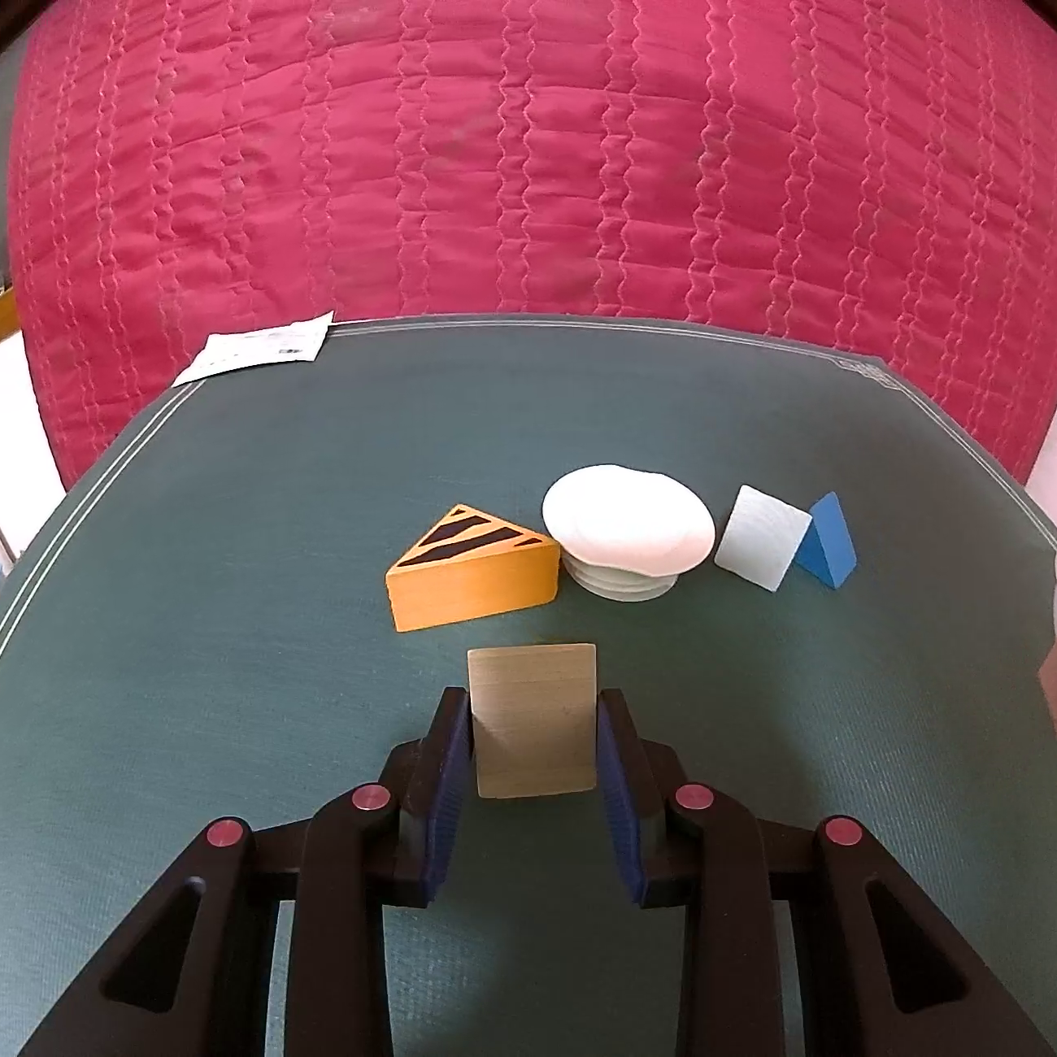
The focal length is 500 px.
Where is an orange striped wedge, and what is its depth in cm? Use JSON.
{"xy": [474, 580], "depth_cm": 16.4}
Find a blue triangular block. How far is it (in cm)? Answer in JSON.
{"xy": [826, 541], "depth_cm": 19.2}
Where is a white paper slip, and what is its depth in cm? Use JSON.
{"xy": [258, 351], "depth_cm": 37.5}
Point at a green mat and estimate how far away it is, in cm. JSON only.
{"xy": [210, 650], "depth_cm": 15.7}
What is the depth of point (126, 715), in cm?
13.1
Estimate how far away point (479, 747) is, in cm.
11.3
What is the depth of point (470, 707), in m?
0.113
